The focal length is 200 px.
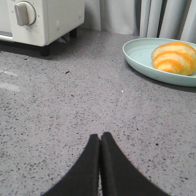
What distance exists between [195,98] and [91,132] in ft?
0.57

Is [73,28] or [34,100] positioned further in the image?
[73,28]

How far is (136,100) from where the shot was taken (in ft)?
0.91

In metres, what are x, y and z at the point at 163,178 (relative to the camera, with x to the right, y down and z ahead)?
(0.057, 0.070, 0.175)

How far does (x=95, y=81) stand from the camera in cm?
31.6

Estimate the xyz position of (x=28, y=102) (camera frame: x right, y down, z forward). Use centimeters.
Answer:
(-8.7, 0.6, 25.5)

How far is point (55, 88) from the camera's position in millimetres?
288

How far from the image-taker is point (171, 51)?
1.090 ft

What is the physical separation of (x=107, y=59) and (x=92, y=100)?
152 mm

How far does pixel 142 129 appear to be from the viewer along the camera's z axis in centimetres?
22.8

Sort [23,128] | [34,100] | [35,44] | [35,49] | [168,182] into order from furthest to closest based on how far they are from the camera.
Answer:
[35,49], [35,44], [34,100], [23,128], [168,182]

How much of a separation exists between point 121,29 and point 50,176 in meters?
0.53

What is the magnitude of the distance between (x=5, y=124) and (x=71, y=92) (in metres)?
0.10

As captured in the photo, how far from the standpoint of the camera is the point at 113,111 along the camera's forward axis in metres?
0.25

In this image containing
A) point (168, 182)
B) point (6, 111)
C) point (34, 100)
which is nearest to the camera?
point (168, 182)

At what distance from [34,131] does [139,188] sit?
0.17 m

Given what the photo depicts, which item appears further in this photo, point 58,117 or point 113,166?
point 58,117

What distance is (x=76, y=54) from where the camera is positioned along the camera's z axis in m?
0.41

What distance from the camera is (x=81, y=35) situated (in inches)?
20.58

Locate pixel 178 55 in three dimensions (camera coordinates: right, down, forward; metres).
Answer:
(0.133, -0.070, 0.326)

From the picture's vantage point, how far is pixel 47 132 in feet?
0.69

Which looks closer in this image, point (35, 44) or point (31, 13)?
point (31, 13)

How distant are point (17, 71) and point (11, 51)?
3.59 inches
